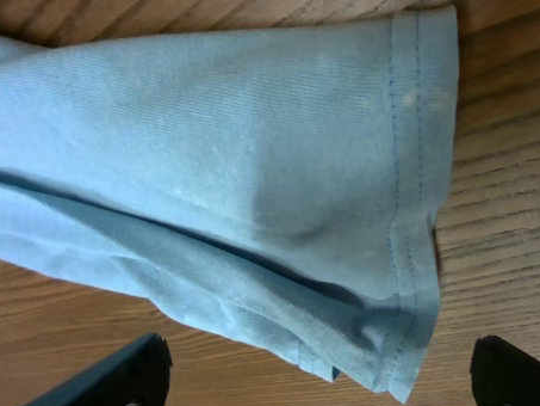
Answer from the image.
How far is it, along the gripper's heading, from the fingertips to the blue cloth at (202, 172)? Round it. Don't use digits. Six centimetres
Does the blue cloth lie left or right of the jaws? Left
